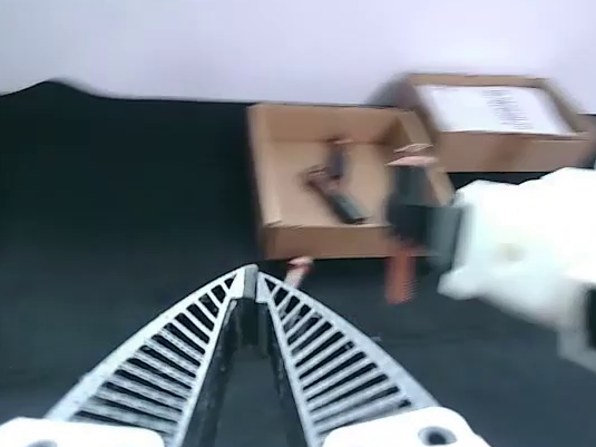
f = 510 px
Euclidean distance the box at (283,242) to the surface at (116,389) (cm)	35.0
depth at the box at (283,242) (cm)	43.6
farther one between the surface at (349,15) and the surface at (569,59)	surface at (569,59)
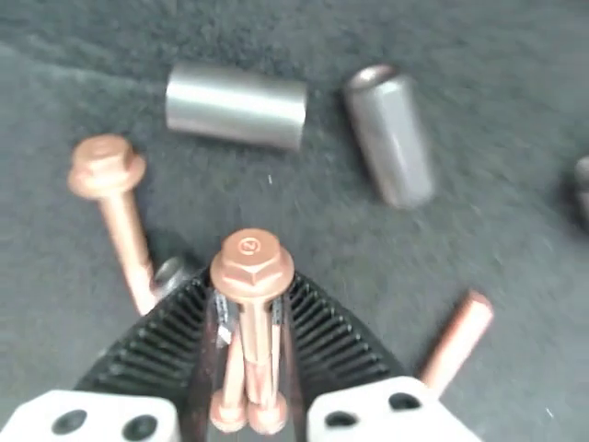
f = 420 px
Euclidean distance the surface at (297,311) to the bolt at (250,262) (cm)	1.8
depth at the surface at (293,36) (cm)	10.9
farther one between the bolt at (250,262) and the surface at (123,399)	bolt at (250,262)
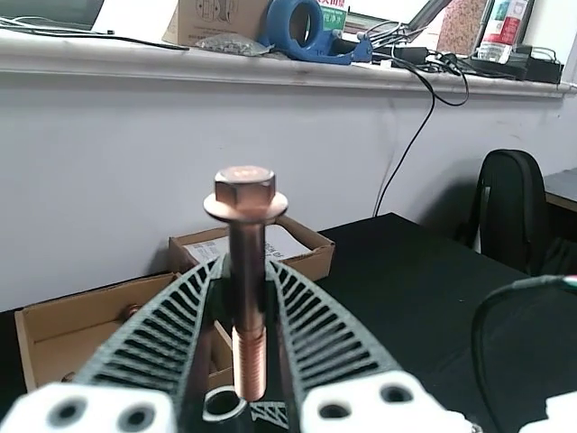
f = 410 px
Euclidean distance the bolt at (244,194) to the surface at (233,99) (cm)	51.7
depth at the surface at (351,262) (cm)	71.7
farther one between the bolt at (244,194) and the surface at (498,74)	surface at (498,74)
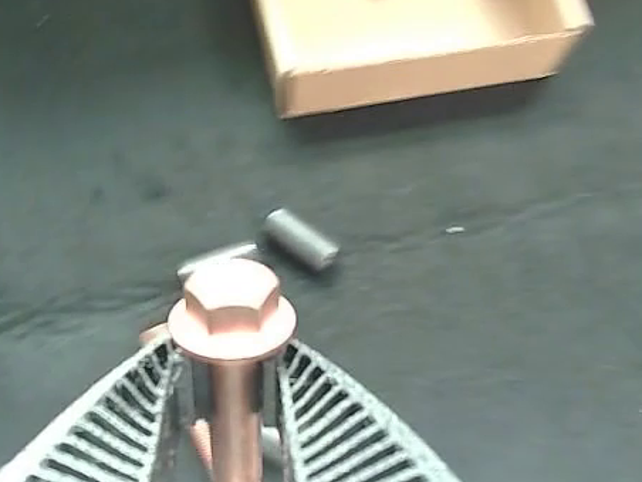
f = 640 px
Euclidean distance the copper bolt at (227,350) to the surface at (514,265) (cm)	25.0
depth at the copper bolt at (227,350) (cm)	11.1
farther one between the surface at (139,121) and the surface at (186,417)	surface at (139,121)
